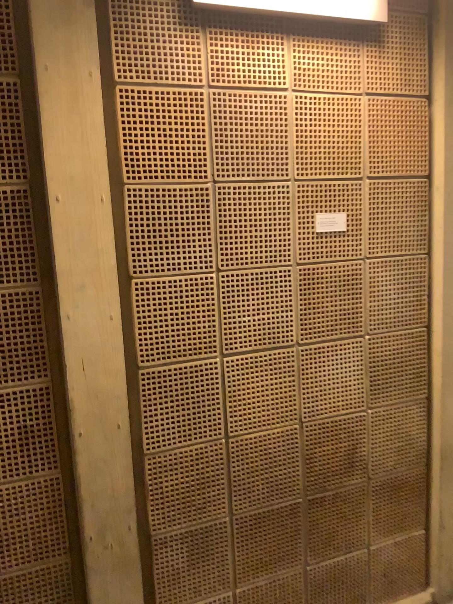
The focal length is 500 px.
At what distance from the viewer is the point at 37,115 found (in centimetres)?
122

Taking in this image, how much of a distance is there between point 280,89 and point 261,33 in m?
0.16

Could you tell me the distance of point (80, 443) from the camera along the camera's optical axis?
1.34 metres

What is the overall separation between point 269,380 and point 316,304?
11.0 inches

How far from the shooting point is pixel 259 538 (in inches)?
63.3

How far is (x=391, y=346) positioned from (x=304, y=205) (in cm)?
58

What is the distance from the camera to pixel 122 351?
4.47 ft

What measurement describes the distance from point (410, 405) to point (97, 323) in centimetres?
112

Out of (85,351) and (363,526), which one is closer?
(85,351)

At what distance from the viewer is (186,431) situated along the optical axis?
1.47m

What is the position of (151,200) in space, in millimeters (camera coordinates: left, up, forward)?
(208, 271, 1364)

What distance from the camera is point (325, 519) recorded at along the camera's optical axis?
66.6 inches

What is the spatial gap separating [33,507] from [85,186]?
86cm

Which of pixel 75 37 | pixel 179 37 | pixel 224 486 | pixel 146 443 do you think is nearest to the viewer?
pixel 75 37

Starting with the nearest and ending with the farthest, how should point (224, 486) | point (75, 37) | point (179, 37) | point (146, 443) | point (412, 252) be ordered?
1. point (75, 37)
2. point (179, 37)
3. point (146, 443)
4. point (224, 486)
5. point (412, 252)

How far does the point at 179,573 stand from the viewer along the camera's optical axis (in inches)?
59.8

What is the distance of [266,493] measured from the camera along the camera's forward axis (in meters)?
1.60

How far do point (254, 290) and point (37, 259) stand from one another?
612mm

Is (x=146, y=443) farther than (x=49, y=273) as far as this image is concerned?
Yes

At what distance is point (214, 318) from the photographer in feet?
4.81

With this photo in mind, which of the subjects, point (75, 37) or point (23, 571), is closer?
point (75, 37)

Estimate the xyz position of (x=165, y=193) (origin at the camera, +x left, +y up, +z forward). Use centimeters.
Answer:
(17, 29, 138)

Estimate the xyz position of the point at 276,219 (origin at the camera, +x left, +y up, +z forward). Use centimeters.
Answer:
(-15, 24, 150)
